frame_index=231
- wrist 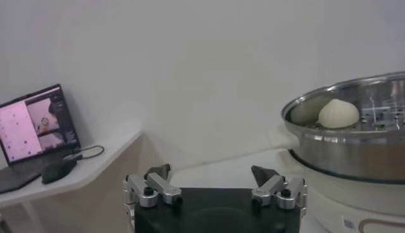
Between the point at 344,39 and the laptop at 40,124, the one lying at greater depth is the laptop at 40,124.
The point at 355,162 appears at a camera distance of 28 cm.
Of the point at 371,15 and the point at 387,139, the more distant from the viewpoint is the point at 371,15.
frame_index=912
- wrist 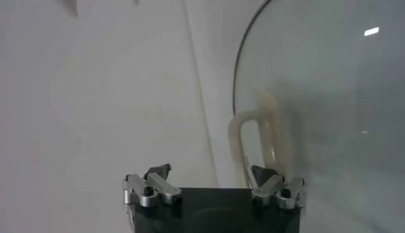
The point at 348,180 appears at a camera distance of 16 cm.
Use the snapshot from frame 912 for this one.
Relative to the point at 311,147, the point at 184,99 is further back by 34 cm.
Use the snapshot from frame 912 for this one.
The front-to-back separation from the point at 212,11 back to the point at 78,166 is 15 cm.
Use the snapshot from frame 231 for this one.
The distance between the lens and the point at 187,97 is 76 cm.
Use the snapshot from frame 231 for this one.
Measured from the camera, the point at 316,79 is 69 cm away.
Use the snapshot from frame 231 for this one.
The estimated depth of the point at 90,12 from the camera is 72 cm.
